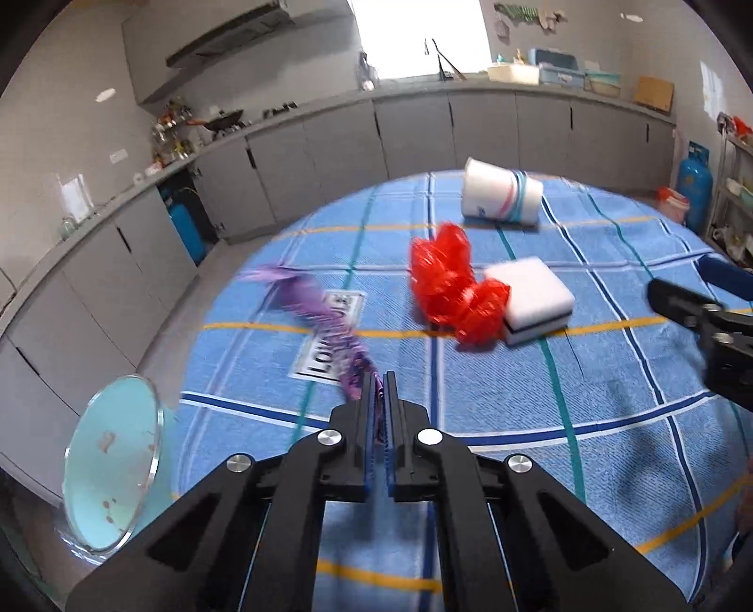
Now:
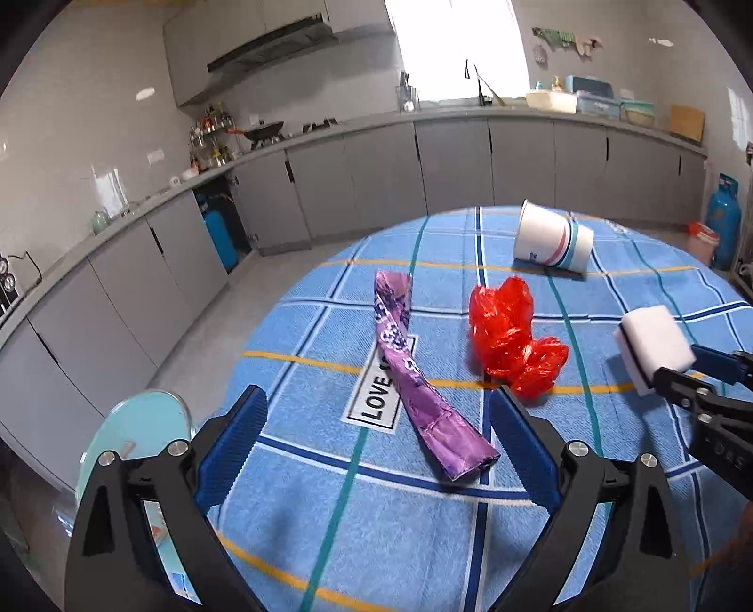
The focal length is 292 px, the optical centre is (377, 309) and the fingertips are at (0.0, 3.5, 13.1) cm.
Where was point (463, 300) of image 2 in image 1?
[410, 257]
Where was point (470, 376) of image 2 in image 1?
[416, 326]
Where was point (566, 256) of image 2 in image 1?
[516, 209]
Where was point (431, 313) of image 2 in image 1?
[379, 271]
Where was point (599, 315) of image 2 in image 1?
[552, 263]
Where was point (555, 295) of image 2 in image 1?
[505, 247]
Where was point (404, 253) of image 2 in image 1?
[354, 218]
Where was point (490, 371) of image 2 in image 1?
[433, 318]
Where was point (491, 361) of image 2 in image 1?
[430, 307]
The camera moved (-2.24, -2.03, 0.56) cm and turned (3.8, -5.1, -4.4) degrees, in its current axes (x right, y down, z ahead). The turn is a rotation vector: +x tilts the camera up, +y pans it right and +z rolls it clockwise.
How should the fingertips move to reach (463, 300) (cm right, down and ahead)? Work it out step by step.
In image 1: (410, 257)
Lens distortion: too large to triangulate
Depth ≈ 27.1 cm
Right of the camera ≈ 8.3 cm
Down from the camera ≈ -0.9 cm
From the fingertips = (right, down, depth) - fingertips = (8.3, -0.9, 27.1) - (0.0, 3.5, 13.1) = (8.3, -4.4, 14.0) cm
Between the fingers? no
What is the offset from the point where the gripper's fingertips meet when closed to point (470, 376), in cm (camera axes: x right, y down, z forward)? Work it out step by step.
In image 1: (416, 326)
Lens distortion: too large to triangulate
Depth ≈ 20.0 cm
Right of the camera ≈ 6.8 cm
Down from the camera ≈ 4.9 cm
From the fingertips = (right, down, depth) - fingertips = (6.8, 4.9, 20.0) - (0.0, 3.5, 13.1) = (6.8, 1.4, 6.9) cm
Between the fingers? no
